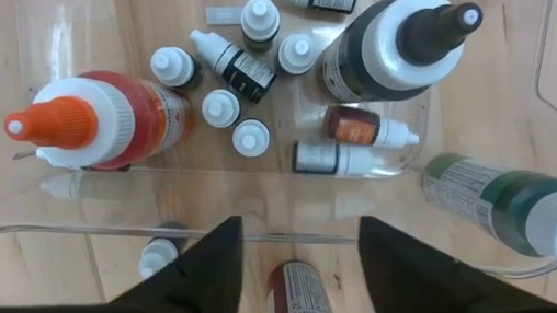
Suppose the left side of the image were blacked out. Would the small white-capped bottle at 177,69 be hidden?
yes

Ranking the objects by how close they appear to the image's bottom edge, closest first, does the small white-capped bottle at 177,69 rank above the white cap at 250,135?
no

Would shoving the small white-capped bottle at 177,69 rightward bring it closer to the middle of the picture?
yes

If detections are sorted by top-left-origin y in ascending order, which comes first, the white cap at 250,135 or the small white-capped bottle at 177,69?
the small white-capped bottle

